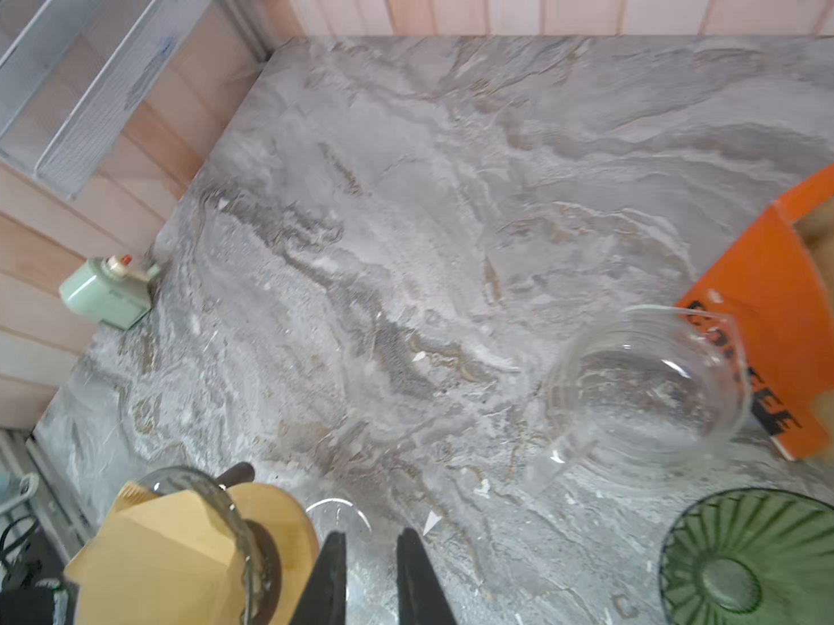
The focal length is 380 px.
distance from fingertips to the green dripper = 281 millimeters
